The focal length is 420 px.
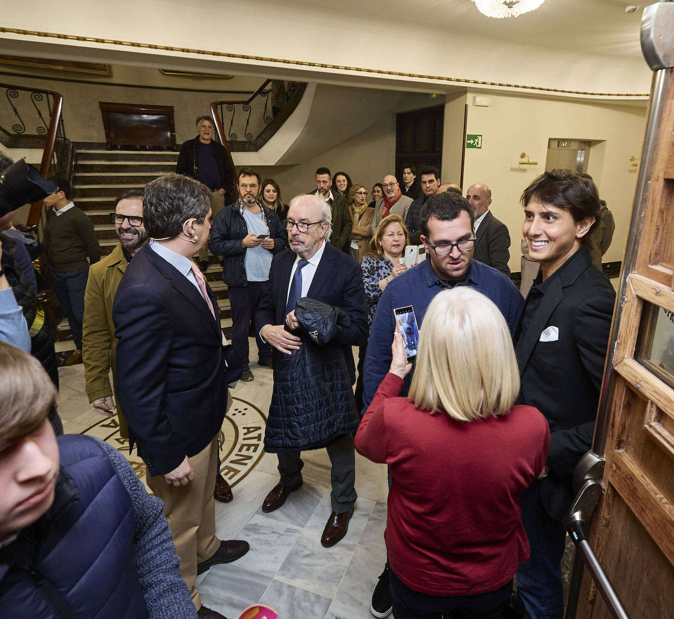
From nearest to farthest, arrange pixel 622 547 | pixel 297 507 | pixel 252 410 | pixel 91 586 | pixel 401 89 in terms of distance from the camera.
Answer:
1. pixel 91 586
2. pixel 622 547
3. pixel 297 507
4. pixel 252 410
5. pixel 401 89

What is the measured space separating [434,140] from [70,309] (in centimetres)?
645

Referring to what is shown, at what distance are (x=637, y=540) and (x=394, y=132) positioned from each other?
9054 mm

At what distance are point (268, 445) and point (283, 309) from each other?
71 cm

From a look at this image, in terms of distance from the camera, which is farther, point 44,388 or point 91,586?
point 91,586

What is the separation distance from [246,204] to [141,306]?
2.73 m

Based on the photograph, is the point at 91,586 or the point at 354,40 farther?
the point at 354,40

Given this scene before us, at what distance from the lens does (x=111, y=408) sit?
2186 millimetres

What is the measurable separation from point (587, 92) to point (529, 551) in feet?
26.4

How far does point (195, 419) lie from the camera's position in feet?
5.67

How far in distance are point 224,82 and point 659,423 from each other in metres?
11.1

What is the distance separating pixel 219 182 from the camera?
5.59m

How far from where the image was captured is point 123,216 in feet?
7.04

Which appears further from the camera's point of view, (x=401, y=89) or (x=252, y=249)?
(x=401, y=89)

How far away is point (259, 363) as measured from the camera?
4.53 metres

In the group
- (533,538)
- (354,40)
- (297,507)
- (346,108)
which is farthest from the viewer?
(346,108)

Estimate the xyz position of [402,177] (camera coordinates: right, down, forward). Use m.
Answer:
(1.37, -2.77, 8.80)

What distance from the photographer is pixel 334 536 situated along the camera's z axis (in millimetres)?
2268

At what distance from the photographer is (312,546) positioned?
7.42 feet

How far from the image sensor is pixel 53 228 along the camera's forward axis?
4.24 m

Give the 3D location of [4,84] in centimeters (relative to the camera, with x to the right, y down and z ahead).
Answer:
(-558, -379, 705)

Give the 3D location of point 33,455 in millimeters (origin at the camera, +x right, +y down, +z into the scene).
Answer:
(-429, 206, 594)

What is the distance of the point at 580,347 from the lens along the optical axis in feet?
4.45
